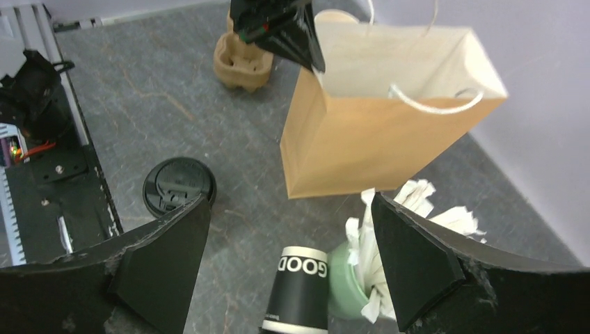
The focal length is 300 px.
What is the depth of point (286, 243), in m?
0.49
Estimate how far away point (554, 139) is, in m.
0.56
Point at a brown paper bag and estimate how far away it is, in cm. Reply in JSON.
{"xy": [408, 87], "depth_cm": 41.5}
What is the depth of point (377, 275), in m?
0.33
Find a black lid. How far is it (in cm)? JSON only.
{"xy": [181, 179], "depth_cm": 38.2}
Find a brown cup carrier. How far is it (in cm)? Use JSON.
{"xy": [246, 71], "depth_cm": 53.4}
